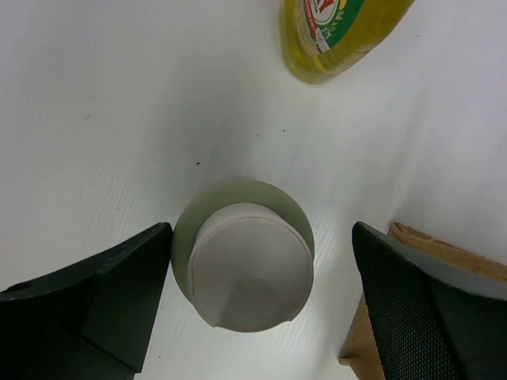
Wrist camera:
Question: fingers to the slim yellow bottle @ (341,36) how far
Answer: The gap from the gripper tips to the slim yellow bottle @ (341,36) is around 0.126 metres.

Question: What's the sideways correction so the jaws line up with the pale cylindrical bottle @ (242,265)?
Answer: I need to move sideways to line up with the pale cylindrical bottle @ (242,265), and the move is 0.006 metres left.

